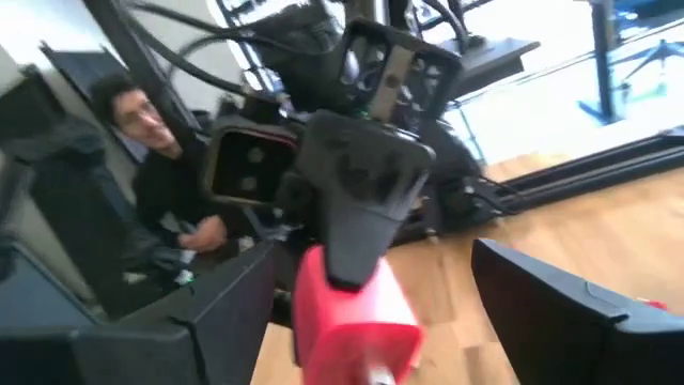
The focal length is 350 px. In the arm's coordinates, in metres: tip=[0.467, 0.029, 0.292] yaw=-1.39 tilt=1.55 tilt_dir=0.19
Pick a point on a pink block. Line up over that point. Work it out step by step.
Pink block: at (353, 314)
Spot straight below the gripper: (400, 292)
Offset right in the picture ~ -0.015 m
Offset up in the picture ~ -0.014 m
Picture right, in the arm's axes = (cos(yaw), sin(yaw)) = (cos(-1.39), sin(-1.39)) = (0.180, -0.984)
Picture up, in the arm's axes = (-sin(yaw), cos(yaw)) = (0.984, 0.180)
Move = offset right * picture right + offset up * picture up = -0.015 * (0.180, -0.984) + (-0.014) * (0.984, 0.180) = (-0.016, 0.012) m
Goal = tip + move = (0.467, 0.029) + (-0.016, 0.012) = (0.451, 0.041) m
Distance to move = sqrt((-0.016)**2 + 0.012**2) = 0.02000 m
Already lined up (within 0.02 m)? 0.02000 >= 0.02, so no
